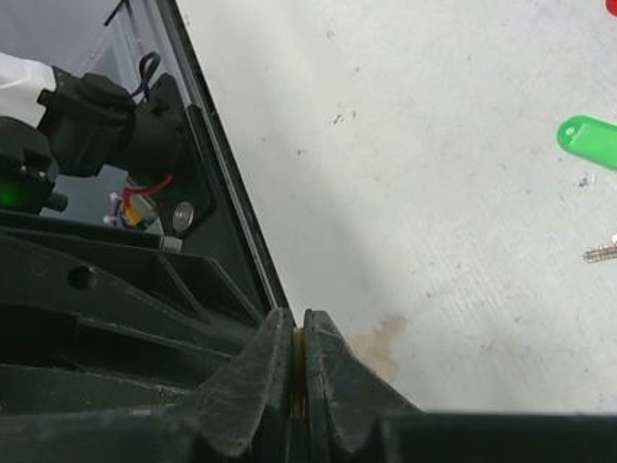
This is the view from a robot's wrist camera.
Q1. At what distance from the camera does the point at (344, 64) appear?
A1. 46.9 centimetres

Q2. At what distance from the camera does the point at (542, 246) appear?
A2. 32.9 centimetres

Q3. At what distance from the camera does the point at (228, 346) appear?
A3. 18.8 centimetres

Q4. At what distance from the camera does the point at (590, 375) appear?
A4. 29.6 centimetres

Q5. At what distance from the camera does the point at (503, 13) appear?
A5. 38.4 centimetres

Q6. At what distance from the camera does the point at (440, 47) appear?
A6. 41.0 centimetres

